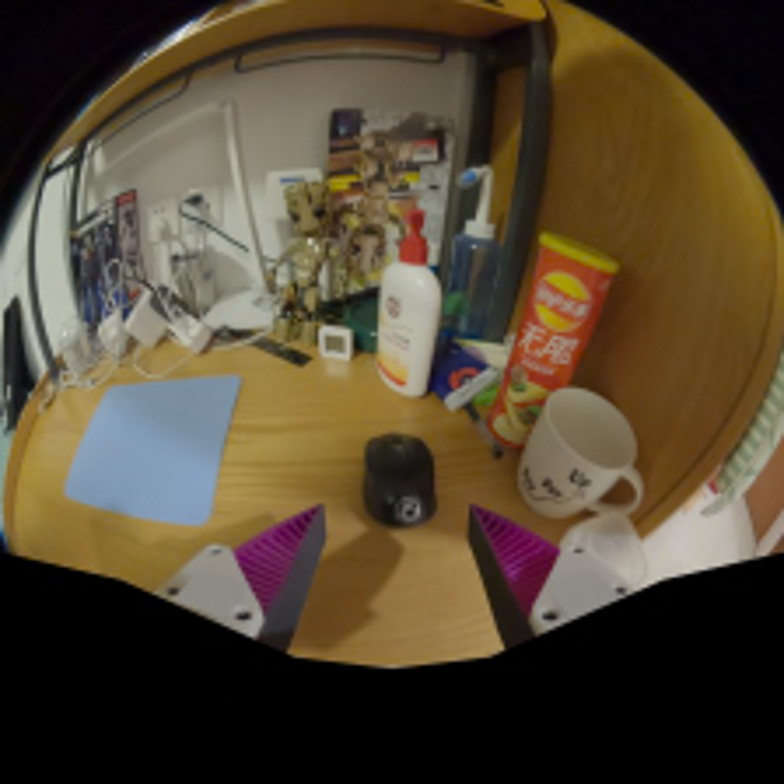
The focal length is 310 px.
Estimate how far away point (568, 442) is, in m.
0.267
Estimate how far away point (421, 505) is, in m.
0.222
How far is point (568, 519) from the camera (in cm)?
23.8
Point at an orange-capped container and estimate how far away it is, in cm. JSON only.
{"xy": [568, 285], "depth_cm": 18.9}
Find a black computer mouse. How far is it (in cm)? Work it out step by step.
Pixel: (397, 470)
Endpoints: (365, 481), (432, 481)
Apparent span = 432 - 365 = 67 px
Real span ≈ 5.2 cm
Distance = focal length × real span / apparent span = 310 × 5.2 / 67 = 24.1 cm
